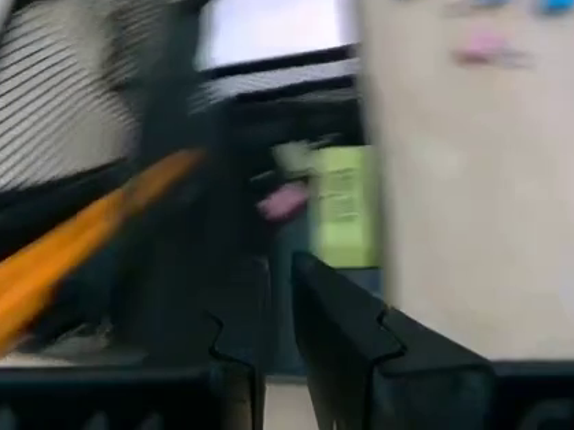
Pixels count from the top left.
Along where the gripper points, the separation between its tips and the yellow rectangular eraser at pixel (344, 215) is 2.8 inches.
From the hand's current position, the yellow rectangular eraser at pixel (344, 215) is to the right.
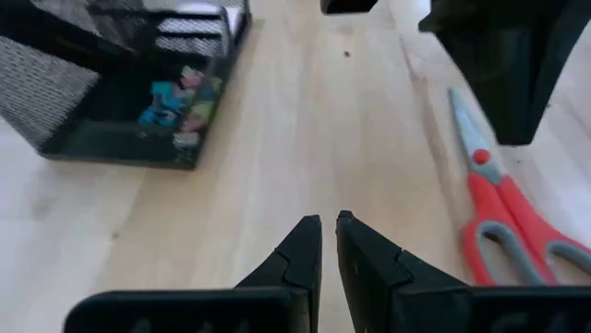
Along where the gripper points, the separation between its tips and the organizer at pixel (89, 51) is 4.6 inches.
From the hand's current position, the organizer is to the left.
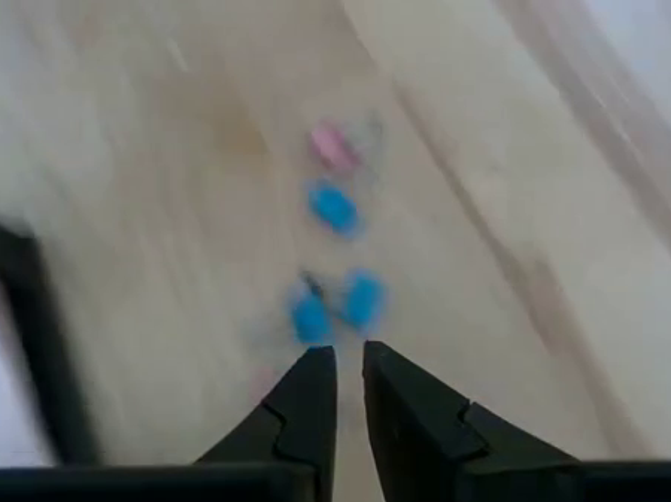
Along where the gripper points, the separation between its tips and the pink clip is 2.7 inches.
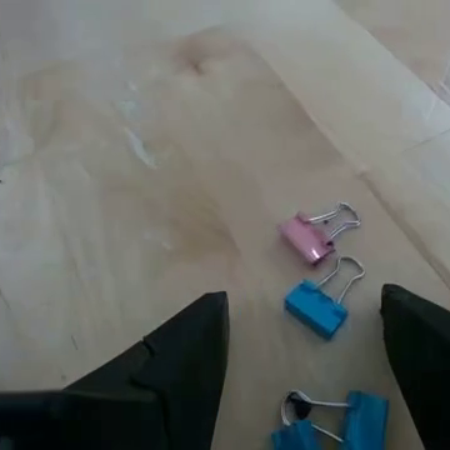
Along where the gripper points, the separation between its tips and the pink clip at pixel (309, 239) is 0.7 inches.
